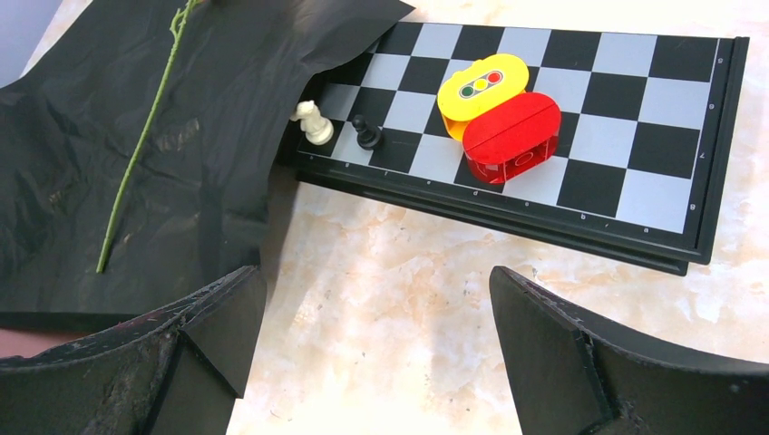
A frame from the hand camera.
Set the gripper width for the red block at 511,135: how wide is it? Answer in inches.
Approximately 2.5 in.
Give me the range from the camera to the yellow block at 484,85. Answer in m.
Approximately 0.267 m.
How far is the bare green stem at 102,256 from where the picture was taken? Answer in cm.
Approximately 42.1 cm.
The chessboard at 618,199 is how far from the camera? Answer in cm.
Approximately 24.9 cm.
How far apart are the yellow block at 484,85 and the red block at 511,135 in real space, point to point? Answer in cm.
Approximately 4.3 cm.
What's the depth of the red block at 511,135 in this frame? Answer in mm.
Approximately 251 mm.
